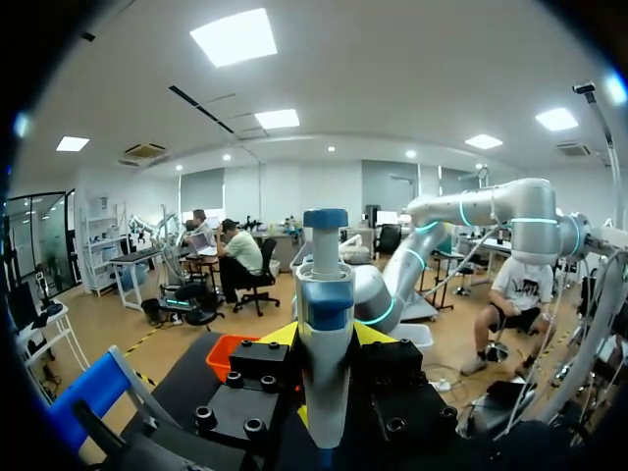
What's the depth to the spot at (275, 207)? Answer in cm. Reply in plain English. The z-distance from the camera to the spot at (275, 207) is 510.9 centimeters.
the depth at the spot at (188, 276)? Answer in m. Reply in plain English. Relative to the camera, the spot at (188, 276) sits at a depth of 2.599 meters.
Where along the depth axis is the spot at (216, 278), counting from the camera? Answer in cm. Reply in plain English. The depth of the spot at (216, 278) is 339.4 centimeters.
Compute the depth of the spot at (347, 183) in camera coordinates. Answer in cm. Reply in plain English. The spot at (347, 183) is at a depth of 517.7 centimeters.
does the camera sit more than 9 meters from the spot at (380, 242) no
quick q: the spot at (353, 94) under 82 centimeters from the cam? no
